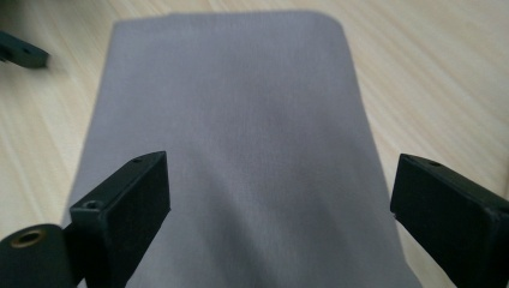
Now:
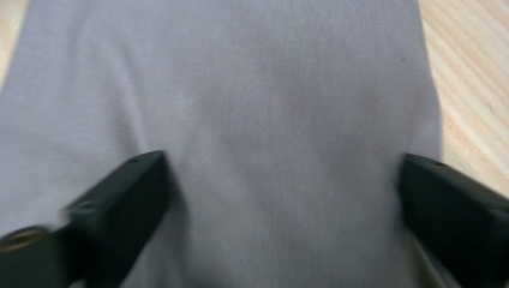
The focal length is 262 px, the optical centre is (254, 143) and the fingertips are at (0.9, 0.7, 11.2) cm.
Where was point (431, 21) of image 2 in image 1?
[363, 68]
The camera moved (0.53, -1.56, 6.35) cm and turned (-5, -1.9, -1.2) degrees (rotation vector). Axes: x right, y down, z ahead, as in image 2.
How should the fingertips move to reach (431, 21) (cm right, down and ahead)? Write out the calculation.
Match in image 1: (363, 68)
Lens distortion: small
With the camera's turn undone = (363, 68) rotated by (5, 1.9, 1.2) degrees = (379, 44)
Disparity in x = 379 - 431 = -52 px
Pixels from centre = 379 - 254 = 125 px
Depth = (focal length × move right - pixels from centre × move ahead) / disparity = (262 × 0.53 - 125 × 6.35) / (-52) = (138.86 - 793.75) / (-52) = -654.89 / (-52) = 12.6 cm
Right of the camera ≈ 8.6 cm
Down from the camera ≈ -6.0 cm
From the fingertips = (right, down, depth) - fingertips = (8.6, -6.0, 12.6) - (0.9, 0.7, 11.2) = (7.7, -6.7, 1.4) cm
Would the fingertips close on that exact spot? no
